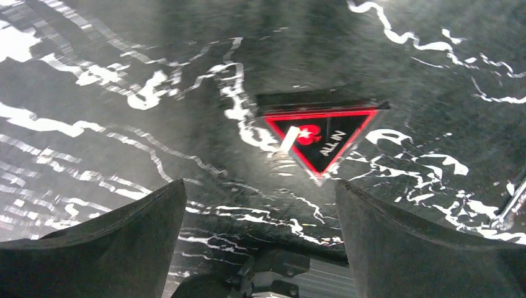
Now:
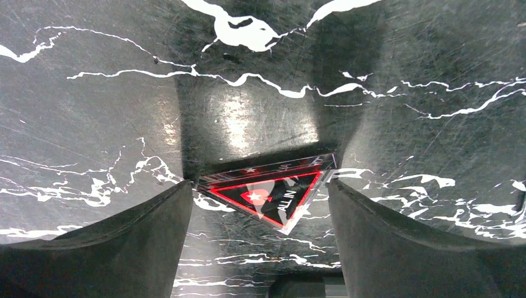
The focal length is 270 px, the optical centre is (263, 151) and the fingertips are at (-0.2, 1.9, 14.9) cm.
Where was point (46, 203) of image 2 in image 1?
[82, 88]
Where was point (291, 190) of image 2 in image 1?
[341, 131]
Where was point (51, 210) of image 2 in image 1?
[84, 100]
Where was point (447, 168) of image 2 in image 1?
[469, 154]
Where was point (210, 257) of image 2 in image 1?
[213, 203]
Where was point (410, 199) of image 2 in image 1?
[425, 180]
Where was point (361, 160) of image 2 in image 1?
[410, 125]
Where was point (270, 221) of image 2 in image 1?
[308, 165]
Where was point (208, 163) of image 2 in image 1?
[281, 88]
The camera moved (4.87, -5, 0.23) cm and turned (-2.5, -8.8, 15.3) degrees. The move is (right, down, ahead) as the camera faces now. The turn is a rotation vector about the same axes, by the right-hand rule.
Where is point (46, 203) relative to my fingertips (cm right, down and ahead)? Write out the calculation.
Match in image 1: (82, 88)
Lens distortion: small
With the camera's turn undone = (82, 88) rotated by (2.5, 8.8, -15.3) degrees = (125, 123)
Parallax in y = 123 - 203 = -80 px
Pixels from centre = 123 - 151 = -28 px
Depth = (focal length × move down - pixels from centre × move ahead) / parallax = (270 × (-5) - (-28) × 0.23) / (-80) = (-1350 - (-6.44)) / (-80) = -1343.56 / (-80) = 16.8 cm
Right of the camera ≈ -13.7 cm
Down from the camera ≈ 3.3 cm
Offset = (right, down, depth) - fingertips = (-13.7, 3.3, 16.8) - (-0.2, 1.9, 14.9) = (-13.5, 1.4, 1.9) cm
Between the fingers? no
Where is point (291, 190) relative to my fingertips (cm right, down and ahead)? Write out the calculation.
Match in image 1: (341, 131)
Lens distortion: small
With the camera's turn undone = (341, 131) rotated by (2.5, 8.8, -15.3) degrees = (378, 91)
Parallax in y = 91 - 190 = -99 px
Pixels from centre = 91 - 151 = -60 px
Depth = (focal length × move down - pixels from centre × move ahead) / parallax = (270 × (-5) - (-60) × 0.23) / (-99) = (-1350 - (-13.8)) / (-99) = -1336.2 / (-99) = 13.5 cm
Right of the camera = (x - centre x) × depth / focal length = (291 - 263) × 13.5 / 270 = 1.4 cm
Down from the camera = (y - centre y) × depth / focal length = (190 - 151) × 13.5 / 270 = 1.9 cm
Offset = (right, down, depth) - fingertips = (1.4, 1.9, 13.5) - (-0.2, 1.9, 14.9) = (1.6, 0.0, -1.4) cm
Between the fingers? maybe
